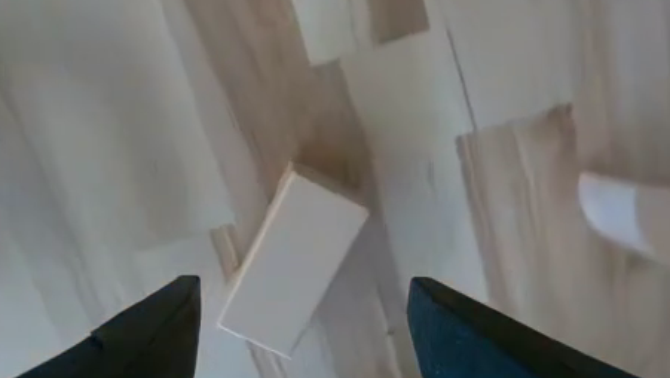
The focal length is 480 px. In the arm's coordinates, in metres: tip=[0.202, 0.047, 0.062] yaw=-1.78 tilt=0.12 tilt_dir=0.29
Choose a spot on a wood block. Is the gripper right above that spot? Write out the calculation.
Wood block: at (314, 222)
Where the gripper would land: (309, 236)
Error right in the image ≈ 0.001 m
Error up in the image ≈ 0.004 m
Image right, in the arm's axes = (cos(yaw), sin(yaw)) = (cos(-1.78), sin(-1.78)) = (-0.208, -0.978)
Image up, in the arm's axes = (-sin(yaw), cos(yaw)) = (0.978, -0.208)
Move = error right · image right + error up · image up = 0.001 · (-0.208, -0.978) + 0.004 · (0.978, -0.208) = (0.004, -0.002) m
New position = tip + move = (0.202, 0.047) + (0.004, -0.002) = (0.206, 0.045) m
Distance to move = √(0.004² + (-0.002)²) = 0.004 m
Lined up (within 0.02 m)? 0.004 < 0.02, so yes
